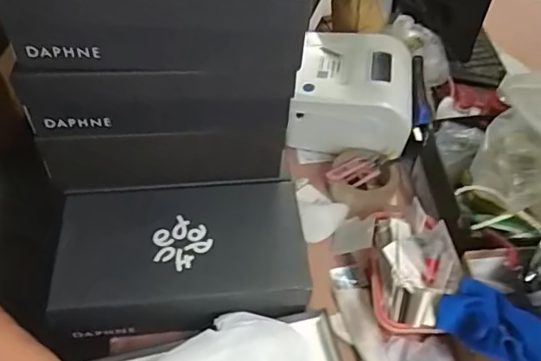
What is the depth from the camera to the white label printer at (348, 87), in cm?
85.3
